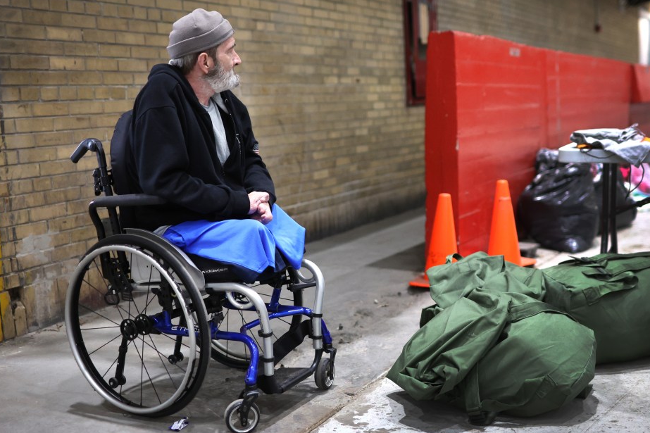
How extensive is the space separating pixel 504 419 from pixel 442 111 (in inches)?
101

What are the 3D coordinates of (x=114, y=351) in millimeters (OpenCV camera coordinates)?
(-1110, 712, 3660)

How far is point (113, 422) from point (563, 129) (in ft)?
19.2

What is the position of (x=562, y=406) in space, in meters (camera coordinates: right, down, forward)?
(0.97, 0.78, 2.84)

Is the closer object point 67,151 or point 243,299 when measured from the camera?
point 243,299

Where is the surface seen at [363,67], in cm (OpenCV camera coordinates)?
(42, -163, 760)

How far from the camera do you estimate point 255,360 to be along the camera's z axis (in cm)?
267

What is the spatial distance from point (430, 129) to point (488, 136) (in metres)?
0.67

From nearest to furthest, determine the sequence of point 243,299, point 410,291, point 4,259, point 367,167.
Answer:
point 243,299 < point 4,259 < point 410,291 < point 367,167

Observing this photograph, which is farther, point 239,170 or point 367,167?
point 367,167

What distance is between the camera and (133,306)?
4622 millimetres

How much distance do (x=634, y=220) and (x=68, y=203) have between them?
521cm

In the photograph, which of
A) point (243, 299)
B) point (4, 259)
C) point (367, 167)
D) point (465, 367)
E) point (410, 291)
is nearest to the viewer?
point (465, 367)

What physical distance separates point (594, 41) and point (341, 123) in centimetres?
1163

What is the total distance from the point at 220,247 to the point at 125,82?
8.22 feet

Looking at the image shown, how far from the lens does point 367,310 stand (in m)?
4.36

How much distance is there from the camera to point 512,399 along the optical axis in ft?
8.88

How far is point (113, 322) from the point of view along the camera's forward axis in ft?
13.4

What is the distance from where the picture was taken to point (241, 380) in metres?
3.26

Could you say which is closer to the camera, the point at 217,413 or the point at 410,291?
the point at 217,413

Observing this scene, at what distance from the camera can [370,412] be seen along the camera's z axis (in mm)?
2884

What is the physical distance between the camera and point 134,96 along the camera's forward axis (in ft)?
15.7

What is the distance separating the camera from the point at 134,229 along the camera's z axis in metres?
2.74
